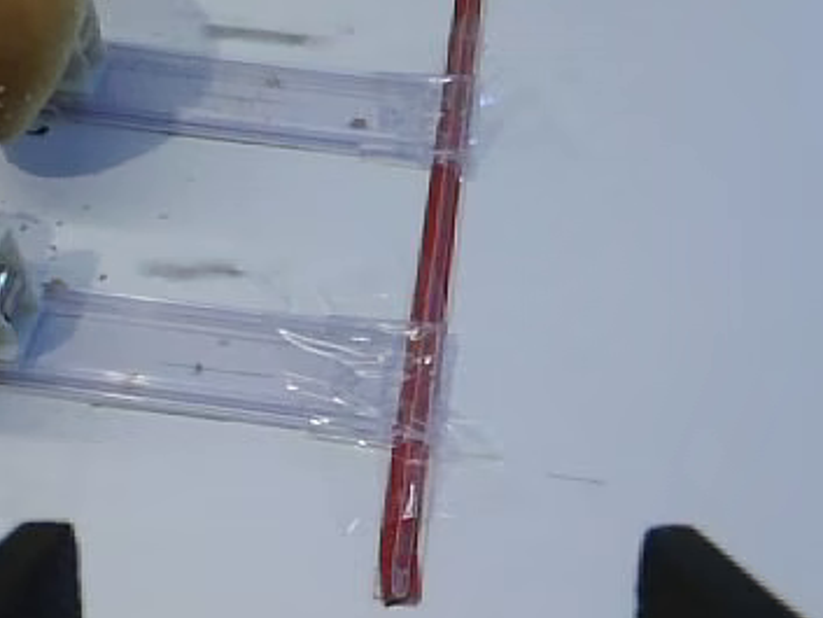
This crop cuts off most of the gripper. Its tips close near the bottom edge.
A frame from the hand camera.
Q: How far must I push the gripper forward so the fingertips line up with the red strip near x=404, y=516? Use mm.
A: 168 mm
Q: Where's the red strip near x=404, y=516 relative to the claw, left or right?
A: right
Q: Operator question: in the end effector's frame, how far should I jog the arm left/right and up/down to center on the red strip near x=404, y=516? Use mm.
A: right by 13 mm; down by 96 mm
